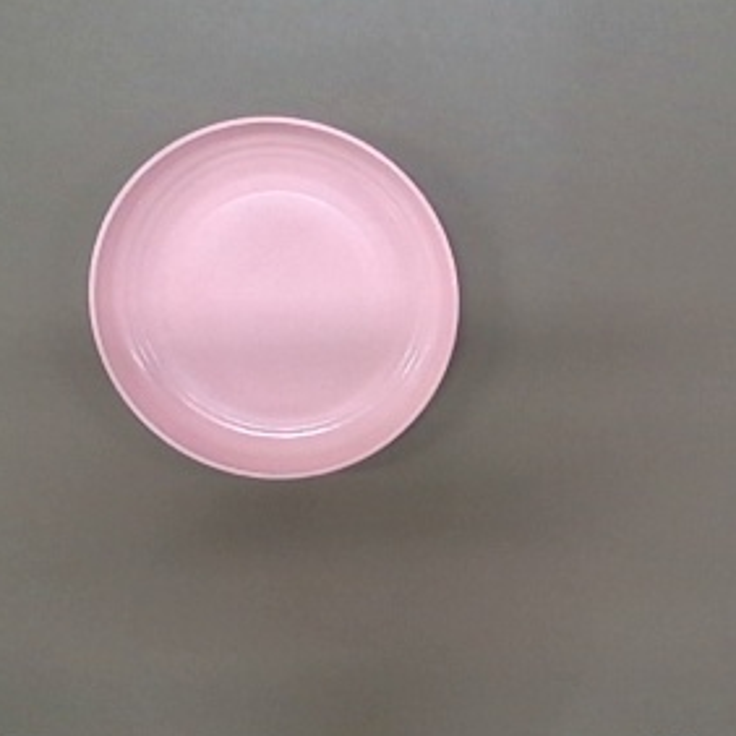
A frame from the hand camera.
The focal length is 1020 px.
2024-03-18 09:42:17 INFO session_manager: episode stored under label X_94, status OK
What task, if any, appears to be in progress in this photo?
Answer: No task is evidently in progress, as the only item in view is a dish resting on a plain surface.
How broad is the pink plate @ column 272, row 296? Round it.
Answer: In reality, the pink plate @ column 272, row 296 is 20 cm wide.
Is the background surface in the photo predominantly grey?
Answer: Yes, the background surface is predominantly grey.
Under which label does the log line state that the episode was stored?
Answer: The episode was stored under the label X_94.
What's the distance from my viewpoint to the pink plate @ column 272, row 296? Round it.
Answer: From the lens, the pink plate @ column 272, row 296 is about 57 cm away.
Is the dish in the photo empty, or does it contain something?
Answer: It is empty.
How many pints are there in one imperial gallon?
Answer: Eight pints.
